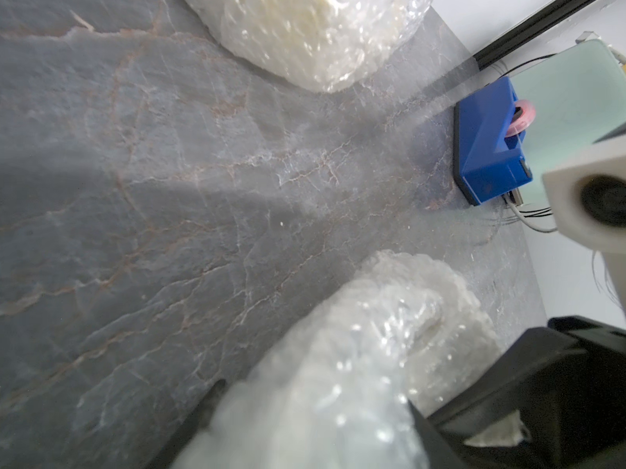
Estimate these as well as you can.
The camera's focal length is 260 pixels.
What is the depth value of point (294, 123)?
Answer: About 6.2 inches
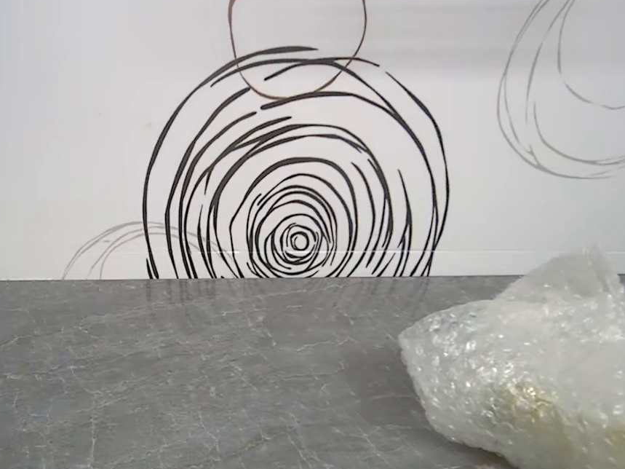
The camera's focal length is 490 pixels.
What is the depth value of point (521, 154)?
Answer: About 21.2 inches
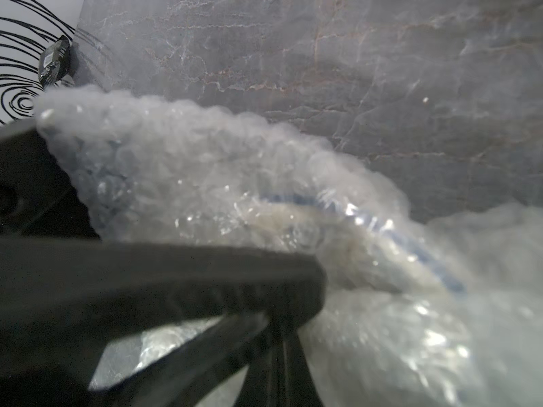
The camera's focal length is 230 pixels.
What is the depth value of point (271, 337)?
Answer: About 2.6 inches
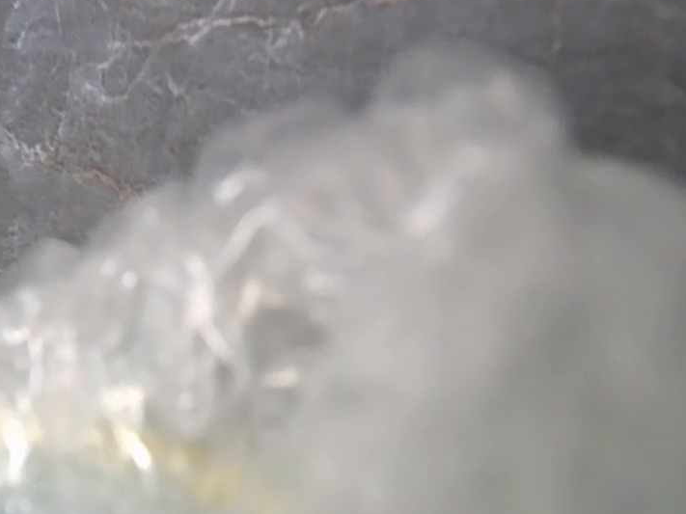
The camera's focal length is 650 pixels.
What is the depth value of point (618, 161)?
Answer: About 3.6 inches
